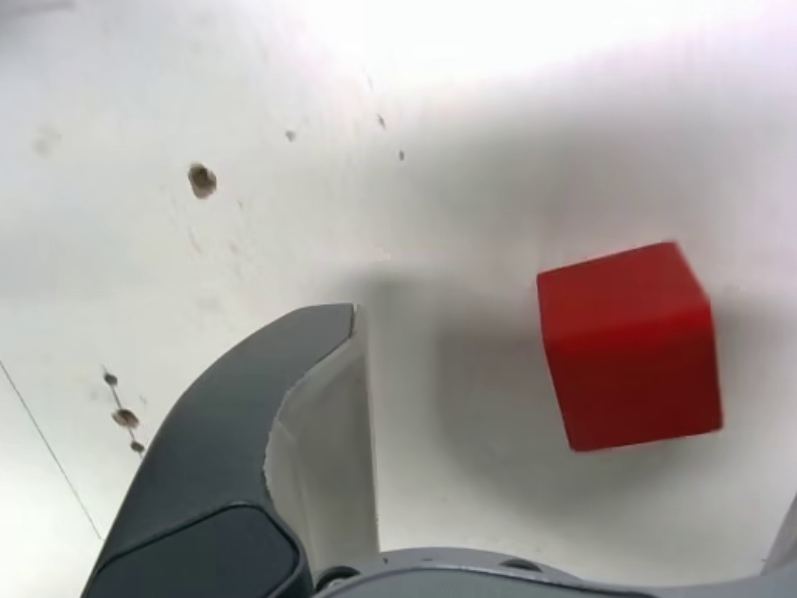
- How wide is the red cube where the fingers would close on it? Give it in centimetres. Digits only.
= 4.0
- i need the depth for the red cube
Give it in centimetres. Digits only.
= 15.2
